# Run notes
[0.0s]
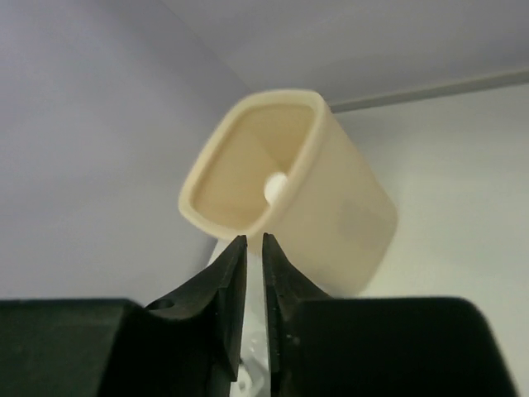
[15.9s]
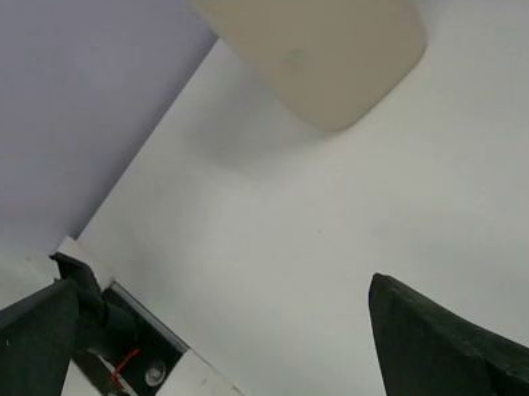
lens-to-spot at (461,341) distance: 9.5 centimeters.
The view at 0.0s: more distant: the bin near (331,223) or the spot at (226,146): The spot at (226,146).
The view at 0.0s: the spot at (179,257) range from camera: 76.7 centimeters.
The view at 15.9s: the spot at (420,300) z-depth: 12.1 centimeters.
